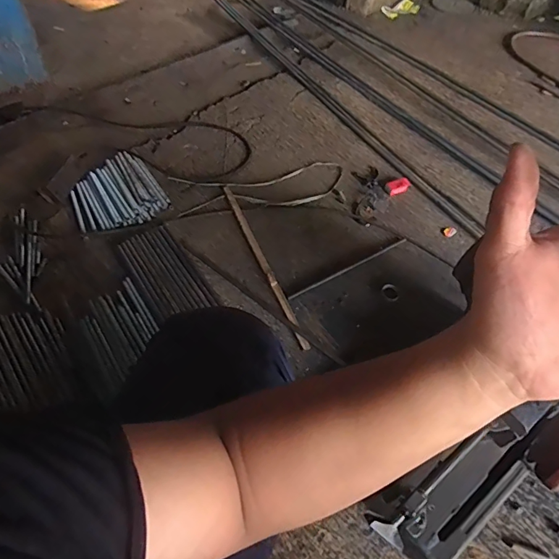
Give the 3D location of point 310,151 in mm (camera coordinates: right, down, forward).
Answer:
(91, -383, 1281)

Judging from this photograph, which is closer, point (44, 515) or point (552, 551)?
point (44, 515)

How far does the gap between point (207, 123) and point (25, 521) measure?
1.304m

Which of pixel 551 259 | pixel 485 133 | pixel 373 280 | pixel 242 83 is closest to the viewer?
pixel 551 259

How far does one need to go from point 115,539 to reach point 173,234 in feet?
2.997

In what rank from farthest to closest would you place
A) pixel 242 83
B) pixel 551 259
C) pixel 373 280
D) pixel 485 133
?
1. pixel 242 83
2. pixel 485 133
3. pixel 373 280
4. pixel 551 259

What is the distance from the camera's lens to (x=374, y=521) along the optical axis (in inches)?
24.28

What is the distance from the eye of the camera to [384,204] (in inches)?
45.98

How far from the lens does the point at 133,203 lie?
1.083 meters

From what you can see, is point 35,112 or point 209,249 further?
point 35,112

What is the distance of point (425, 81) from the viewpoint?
150.8 centimetres

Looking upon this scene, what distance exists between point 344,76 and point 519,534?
1410mm

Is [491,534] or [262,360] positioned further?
[491,534]

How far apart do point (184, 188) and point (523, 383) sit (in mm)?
1054

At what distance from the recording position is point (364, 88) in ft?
4.896

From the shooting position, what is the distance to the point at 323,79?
4.939 ft

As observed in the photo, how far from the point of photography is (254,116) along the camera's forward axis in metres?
1.365

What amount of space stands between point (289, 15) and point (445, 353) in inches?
76.31

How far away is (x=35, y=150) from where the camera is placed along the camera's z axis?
49.18 inches

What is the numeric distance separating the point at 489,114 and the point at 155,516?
155.4 cm

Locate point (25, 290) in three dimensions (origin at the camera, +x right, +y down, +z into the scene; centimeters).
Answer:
(-56.0, 2.4, 93.6)

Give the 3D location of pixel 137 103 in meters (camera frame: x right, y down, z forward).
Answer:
(-0.469, -0.580, 1.397)

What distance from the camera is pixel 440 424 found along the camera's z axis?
0.876ft
